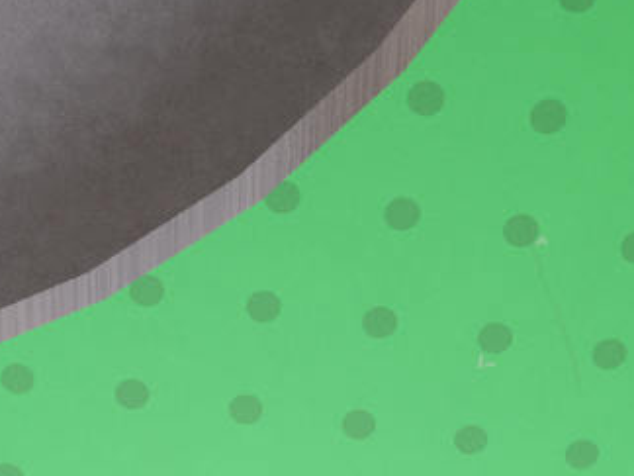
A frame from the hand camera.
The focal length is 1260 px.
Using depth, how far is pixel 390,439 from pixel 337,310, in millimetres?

about 23 mm

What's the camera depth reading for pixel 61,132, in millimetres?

about 126 mm

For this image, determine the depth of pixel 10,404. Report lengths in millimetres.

about 183 mm

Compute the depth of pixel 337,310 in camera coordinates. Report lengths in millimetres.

about 180 mm

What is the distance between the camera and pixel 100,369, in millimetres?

about 181 mm

